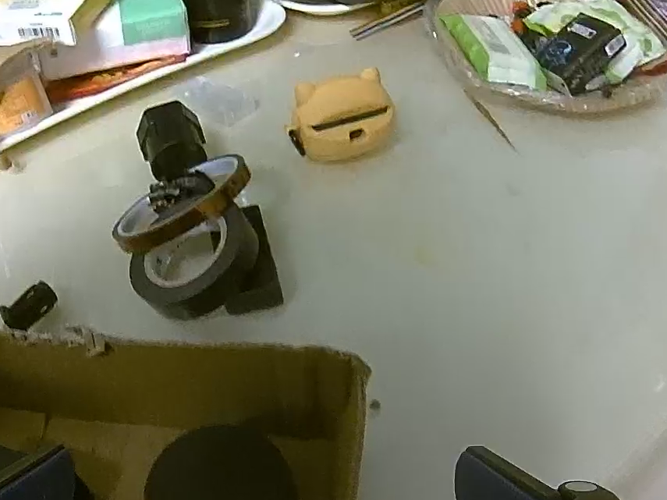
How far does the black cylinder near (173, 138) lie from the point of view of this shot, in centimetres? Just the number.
36.5
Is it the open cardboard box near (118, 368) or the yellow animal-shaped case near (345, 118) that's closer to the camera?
open cardboard box
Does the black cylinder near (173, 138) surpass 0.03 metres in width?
Yes.
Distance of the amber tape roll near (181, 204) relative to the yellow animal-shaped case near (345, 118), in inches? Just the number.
4.7
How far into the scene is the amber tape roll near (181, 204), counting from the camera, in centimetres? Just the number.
33.3
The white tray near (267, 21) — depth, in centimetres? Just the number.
50.6
